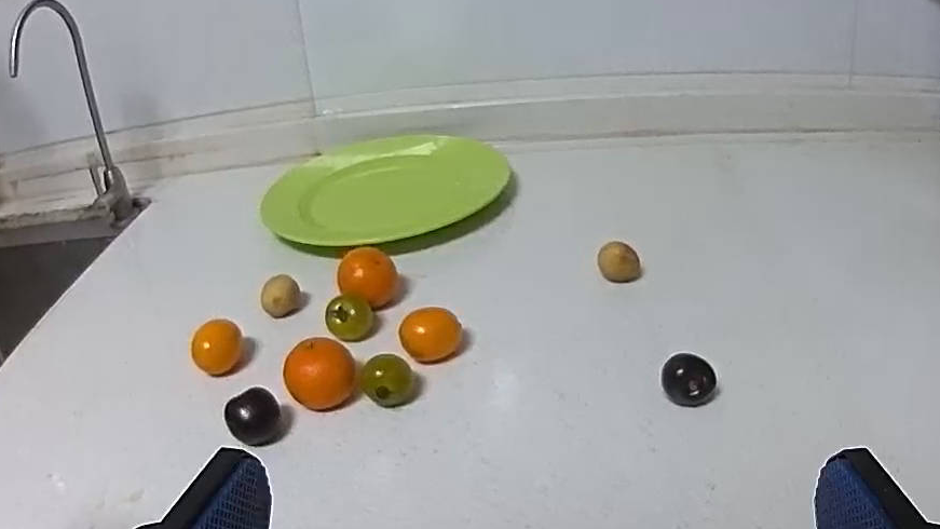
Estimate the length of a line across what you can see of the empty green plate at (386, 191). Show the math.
Real size ≈ 21.7 cm
Opposite edges: (260, 215), (511, 171)
Size in pixels = √((511 - 260)² + (215 - 171)²) = 255 px
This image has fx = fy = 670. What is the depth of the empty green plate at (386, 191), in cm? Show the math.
Distance = focal length × real size / size in pixels = 670 × 21.7 / 255 = 57.0 cm
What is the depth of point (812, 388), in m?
0.34
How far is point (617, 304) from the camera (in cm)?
41.7
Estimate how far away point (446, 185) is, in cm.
57.2
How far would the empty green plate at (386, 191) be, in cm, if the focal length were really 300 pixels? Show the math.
Distance = focal length × real size / size in pixels = 300 × 21.7 / 255 = 25.5 cm
